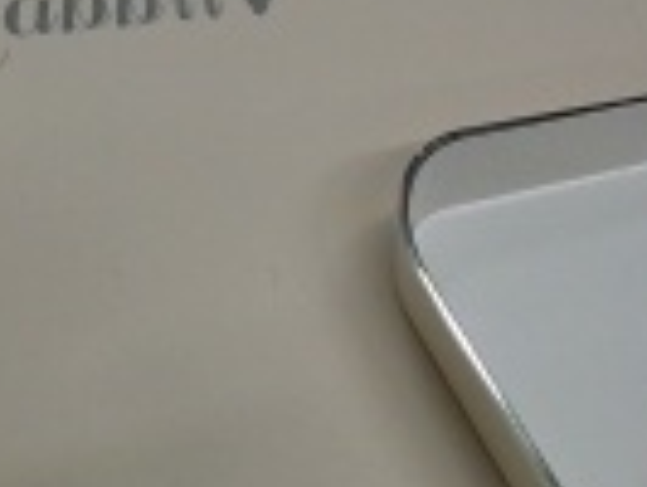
### Compute the depth of the dish at pixel (595, 294) in camera coordinates. Round it.
25 centimetres

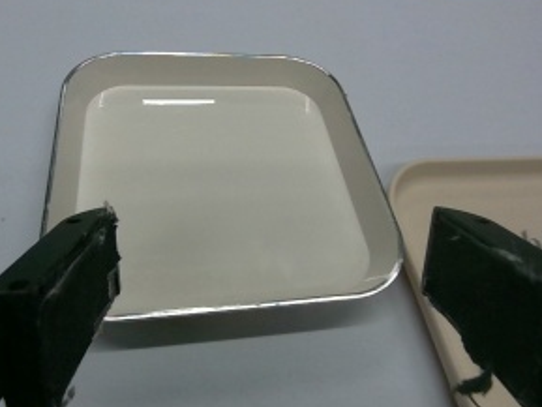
### Compute the depth of the small white rectangular dish at pixel (218, 177) in camera coordinates. Round it.
21 centimetres

